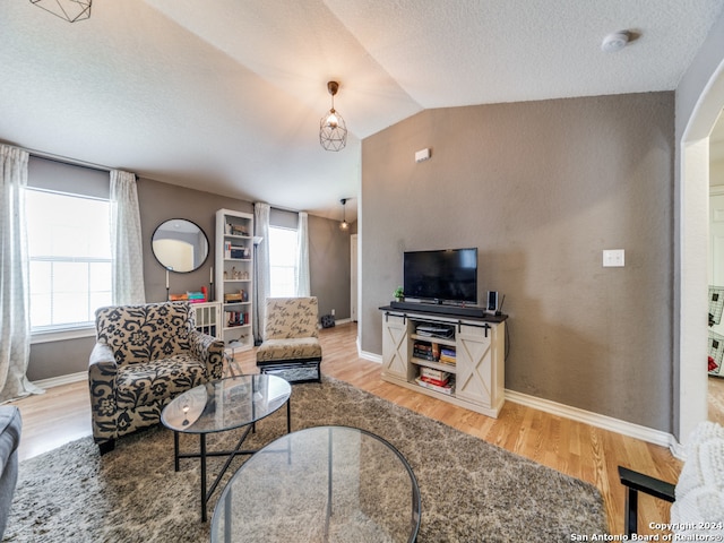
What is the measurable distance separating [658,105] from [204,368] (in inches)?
152

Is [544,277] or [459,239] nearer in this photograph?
[544,277]

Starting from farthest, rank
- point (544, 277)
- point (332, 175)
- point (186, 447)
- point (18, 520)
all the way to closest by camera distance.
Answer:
point (332, 175) > point (544, 277) > point (186, 447) > point (18, 520)

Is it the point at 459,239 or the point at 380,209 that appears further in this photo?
the point at 380,209

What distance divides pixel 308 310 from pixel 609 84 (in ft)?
10.9

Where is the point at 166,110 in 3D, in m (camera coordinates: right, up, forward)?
(-1.88, 1.56, 2.55)

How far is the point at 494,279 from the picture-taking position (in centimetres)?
250

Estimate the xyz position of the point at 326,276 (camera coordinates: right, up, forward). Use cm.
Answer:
(-78, -11, 582)

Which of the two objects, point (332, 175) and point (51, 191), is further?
point (332, 175)

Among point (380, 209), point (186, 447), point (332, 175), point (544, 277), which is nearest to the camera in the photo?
point (186, 447)

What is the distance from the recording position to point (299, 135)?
3.25m

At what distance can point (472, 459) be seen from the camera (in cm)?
165

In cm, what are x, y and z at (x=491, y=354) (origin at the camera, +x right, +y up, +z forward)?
(106, -68, 217)

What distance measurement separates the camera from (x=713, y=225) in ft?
9.65

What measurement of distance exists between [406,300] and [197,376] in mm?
2063

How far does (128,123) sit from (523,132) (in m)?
3.76

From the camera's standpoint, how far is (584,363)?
2.11m

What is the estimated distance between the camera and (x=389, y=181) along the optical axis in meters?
3.32

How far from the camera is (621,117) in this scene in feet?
6.47

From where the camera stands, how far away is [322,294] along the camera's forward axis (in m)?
5.72

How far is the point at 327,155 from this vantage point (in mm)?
3771

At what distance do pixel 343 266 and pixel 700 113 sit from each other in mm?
5283

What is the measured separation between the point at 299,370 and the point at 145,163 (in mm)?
3111
